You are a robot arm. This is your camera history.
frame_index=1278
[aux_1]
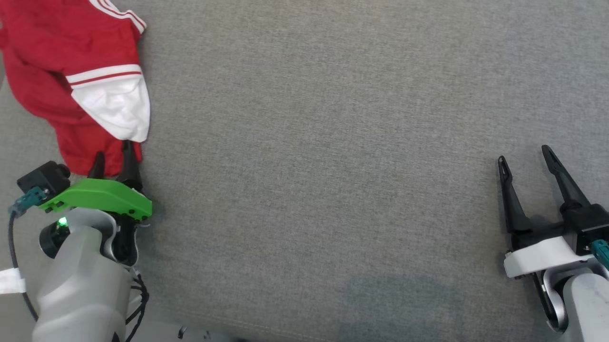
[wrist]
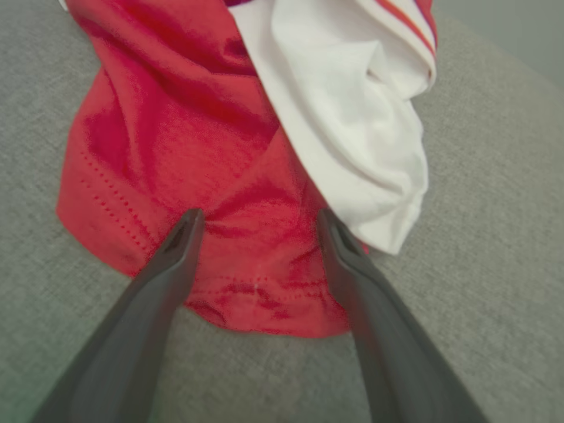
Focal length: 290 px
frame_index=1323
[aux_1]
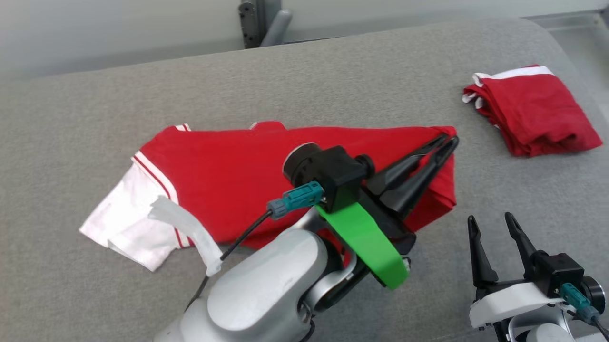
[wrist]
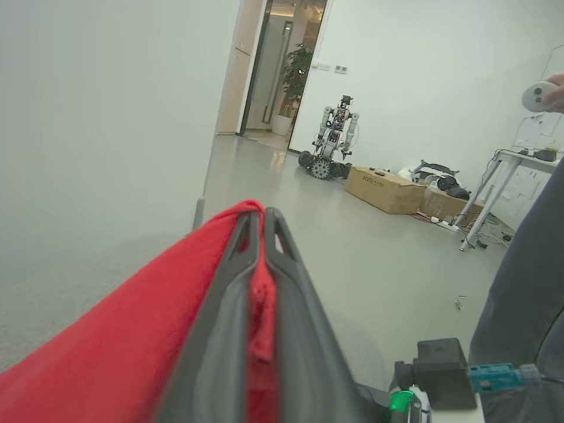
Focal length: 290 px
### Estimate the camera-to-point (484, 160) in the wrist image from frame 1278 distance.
That's 10.8 cm.

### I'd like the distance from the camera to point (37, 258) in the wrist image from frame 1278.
I'd say 5.7 cm.

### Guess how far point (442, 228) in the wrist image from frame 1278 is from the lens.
I'd say 9.0 cm.

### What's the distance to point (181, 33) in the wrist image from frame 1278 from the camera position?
Approximately 8.0 cm.

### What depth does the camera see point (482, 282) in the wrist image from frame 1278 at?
Looks like 8.7 cm.

